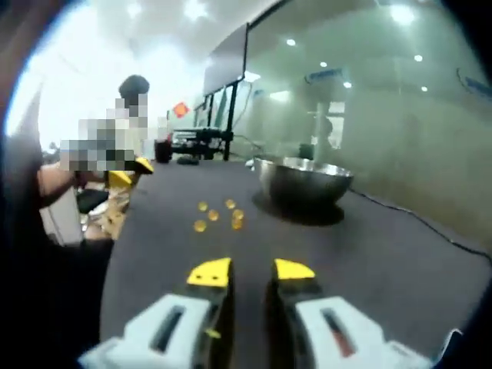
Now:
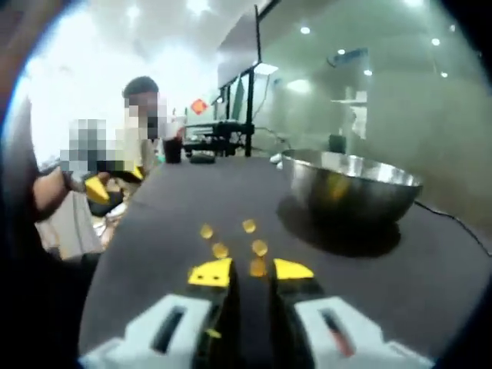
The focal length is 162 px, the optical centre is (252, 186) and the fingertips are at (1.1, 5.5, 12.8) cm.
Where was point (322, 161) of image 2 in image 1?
[286, 163]
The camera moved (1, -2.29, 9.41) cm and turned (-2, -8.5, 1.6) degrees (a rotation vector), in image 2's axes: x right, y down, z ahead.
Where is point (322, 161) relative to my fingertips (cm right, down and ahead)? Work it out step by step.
Match in image 1: (286, 163)
Lens distortion: too large to triangulate
Estimated depth ≈ 26.8 cm
Right of the camera ≈ 12.5 cm
Down from the camera ≈ -4.5 cm
From the fingertips = (right, down, depth) - fingertips = (12.5, -4.5, 26.8) - (1.1, 5.5, 12.8) = (11.4, -10.0, 14.0) cm
Would closing now pinch that exact spot? no
